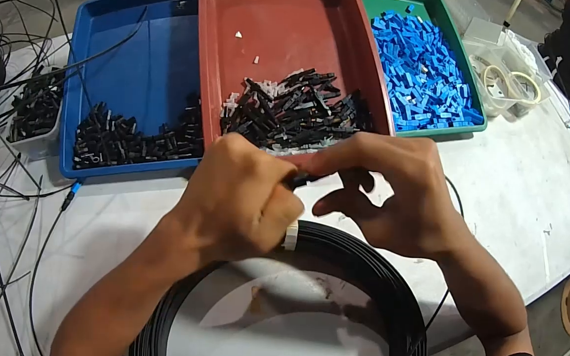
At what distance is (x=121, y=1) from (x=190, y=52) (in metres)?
0.186

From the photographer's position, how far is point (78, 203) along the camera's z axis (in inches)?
14.18

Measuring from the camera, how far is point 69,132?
368 millimetres

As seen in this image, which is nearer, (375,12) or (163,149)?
(163,149)

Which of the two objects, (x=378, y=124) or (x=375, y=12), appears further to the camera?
(x=375, y=12)

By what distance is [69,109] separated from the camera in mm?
366

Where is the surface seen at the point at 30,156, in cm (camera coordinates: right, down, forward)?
(-43.0, -3.2, 38.4)

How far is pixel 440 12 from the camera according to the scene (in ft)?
1.669

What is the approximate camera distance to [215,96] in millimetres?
420

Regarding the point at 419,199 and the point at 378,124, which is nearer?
the point at 419,199

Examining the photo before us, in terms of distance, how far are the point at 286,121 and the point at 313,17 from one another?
201mm

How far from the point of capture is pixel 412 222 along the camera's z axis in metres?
0.189

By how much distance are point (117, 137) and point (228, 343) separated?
1.055 ft

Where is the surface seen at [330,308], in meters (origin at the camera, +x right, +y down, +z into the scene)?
(0.055, 0.154, 0.334)

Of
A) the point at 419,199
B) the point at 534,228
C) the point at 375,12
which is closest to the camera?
the point at 419,199

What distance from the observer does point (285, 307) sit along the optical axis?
329 millimetres

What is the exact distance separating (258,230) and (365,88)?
346 mm

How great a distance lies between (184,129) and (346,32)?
0.315 meters

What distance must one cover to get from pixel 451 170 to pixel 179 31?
0.500 meters

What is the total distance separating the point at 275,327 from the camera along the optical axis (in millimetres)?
315

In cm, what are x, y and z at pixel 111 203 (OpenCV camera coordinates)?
(-23.8, 3.8, 37.0)

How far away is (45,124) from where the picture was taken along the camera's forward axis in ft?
1.136

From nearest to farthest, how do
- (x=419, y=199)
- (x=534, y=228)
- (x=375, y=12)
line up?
1. (x=419, y=199)
2. (x=534, y=228)
3. (x=375, y=12)
